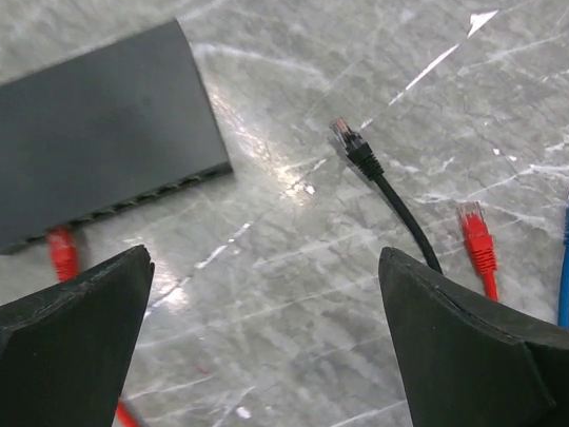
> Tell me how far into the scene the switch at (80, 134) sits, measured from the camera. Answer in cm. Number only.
24.9
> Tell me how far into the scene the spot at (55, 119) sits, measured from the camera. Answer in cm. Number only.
25.1
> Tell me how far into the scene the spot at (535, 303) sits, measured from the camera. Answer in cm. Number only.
25.4
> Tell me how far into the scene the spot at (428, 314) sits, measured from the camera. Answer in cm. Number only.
10.1
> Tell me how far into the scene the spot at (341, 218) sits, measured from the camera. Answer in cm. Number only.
26.3
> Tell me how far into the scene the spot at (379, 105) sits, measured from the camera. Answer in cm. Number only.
27.1
